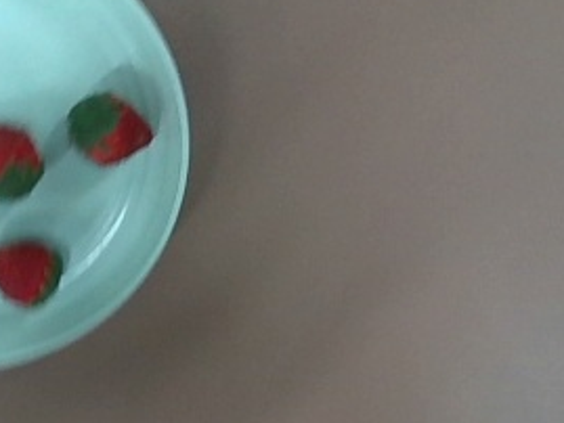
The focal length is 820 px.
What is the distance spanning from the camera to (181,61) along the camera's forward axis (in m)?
0.379

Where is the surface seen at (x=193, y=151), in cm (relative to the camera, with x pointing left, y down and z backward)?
(4.3, -2.9, -39.4)

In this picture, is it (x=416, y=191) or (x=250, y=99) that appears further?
(x=416, y=191)

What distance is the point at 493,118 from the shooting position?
1.469 feet

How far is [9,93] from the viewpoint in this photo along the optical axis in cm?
35.1

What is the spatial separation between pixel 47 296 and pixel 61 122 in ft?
0.260

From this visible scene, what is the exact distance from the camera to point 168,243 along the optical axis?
403 millimetres

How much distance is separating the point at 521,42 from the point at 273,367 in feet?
0.712

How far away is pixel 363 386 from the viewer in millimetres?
470

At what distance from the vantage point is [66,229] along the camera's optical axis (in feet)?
1.233

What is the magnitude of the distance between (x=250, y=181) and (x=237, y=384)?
0.115m

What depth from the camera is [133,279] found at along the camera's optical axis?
14.76 inches

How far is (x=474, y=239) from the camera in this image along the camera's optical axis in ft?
1.532

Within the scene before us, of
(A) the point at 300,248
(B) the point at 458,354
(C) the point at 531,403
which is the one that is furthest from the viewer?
(C) the point at 531,403

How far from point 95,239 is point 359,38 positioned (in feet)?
0.531

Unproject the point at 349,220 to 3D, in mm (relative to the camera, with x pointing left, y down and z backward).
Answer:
(-35, 5, -435)

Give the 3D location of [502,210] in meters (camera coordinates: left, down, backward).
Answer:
(-0.123, 0.000, -0.468)

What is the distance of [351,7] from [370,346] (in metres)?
0.187

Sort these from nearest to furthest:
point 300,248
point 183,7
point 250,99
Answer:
1. point 183,7
2. point 250,99
3. point 300,248

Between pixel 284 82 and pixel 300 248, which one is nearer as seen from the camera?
pixel 284 82

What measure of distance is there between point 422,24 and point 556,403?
265 millimetres

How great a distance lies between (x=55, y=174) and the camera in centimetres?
36.7

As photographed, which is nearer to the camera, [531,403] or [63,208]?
[63,208]
